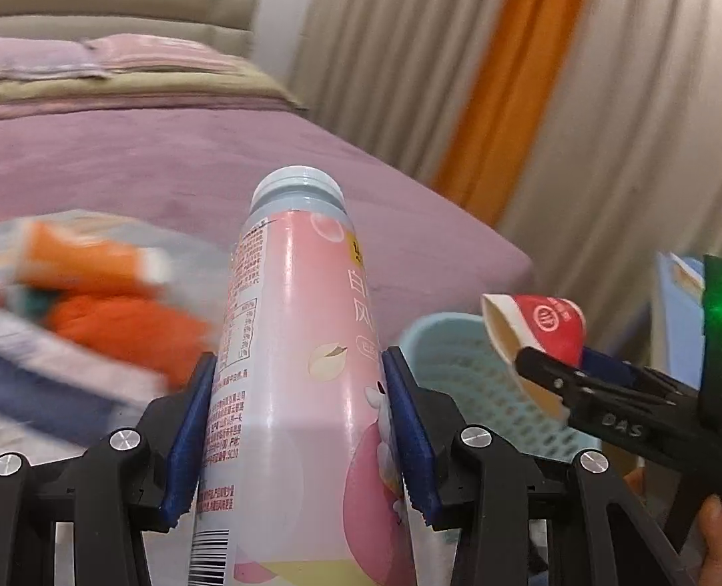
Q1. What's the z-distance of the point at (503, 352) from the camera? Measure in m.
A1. 0.247

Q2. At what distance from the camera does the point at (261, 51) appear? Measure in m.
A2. 2.298

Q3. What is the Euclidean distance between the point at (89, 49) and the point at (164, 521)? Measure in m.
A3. 1.828

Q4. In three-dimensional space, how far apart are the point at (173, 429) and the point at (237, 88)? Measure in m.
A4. 1.863

